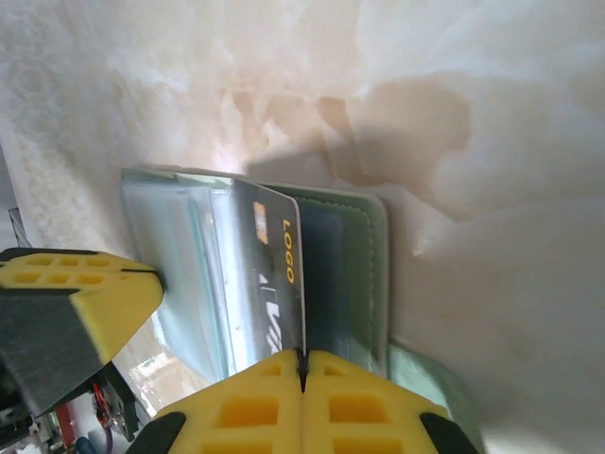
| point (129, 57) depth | 161 millimetres. |
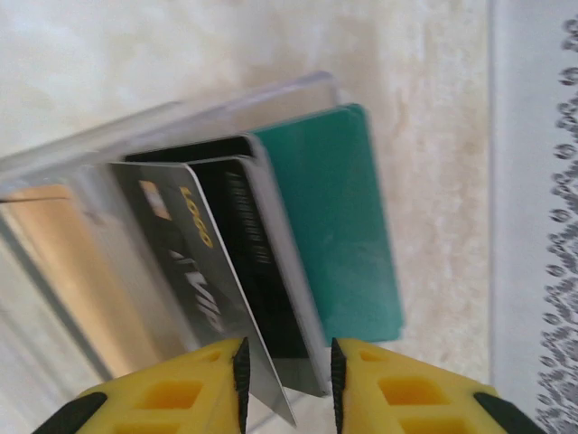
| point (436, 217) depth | 267 millimetres. |
